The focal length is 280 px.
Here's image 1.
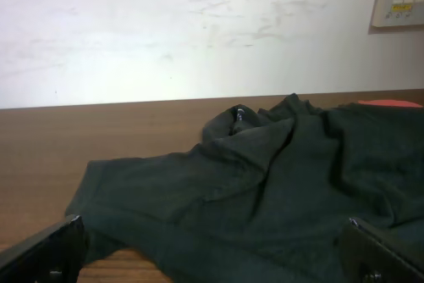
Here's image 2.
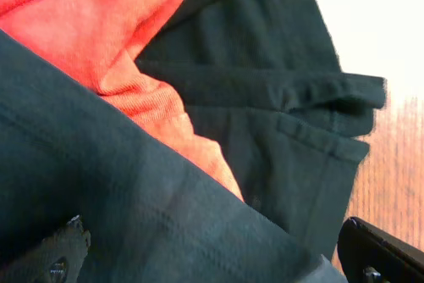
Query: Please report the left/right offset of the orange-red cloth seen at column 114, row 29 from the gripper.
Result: Left by 0.035 m
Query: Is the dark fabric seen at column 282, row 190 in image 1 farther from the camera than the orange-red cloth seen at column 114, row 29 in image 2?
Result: Yes
